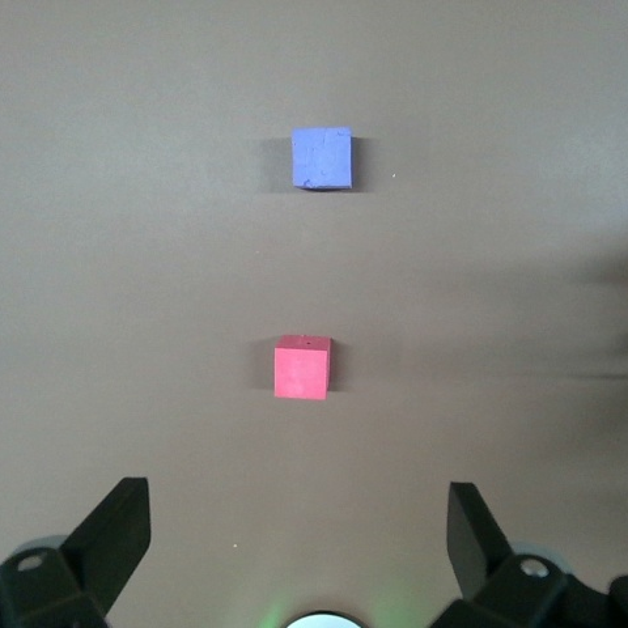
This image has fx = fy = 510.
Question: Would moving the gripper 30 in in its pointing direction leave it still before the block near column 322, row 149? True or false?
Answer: False.

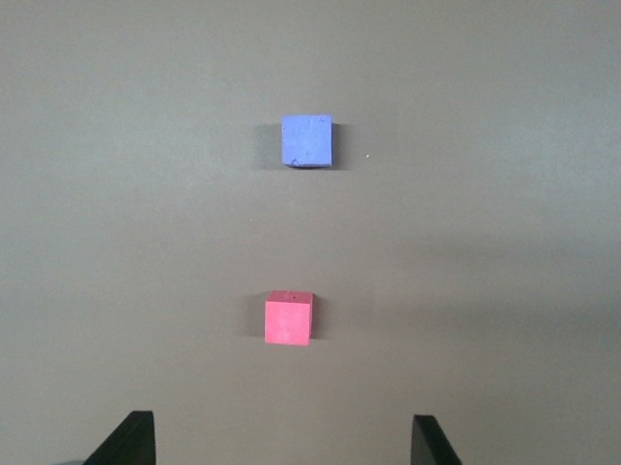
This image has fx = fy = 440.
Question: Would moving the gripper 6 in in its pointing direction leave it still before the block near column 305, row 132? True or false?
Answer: True.

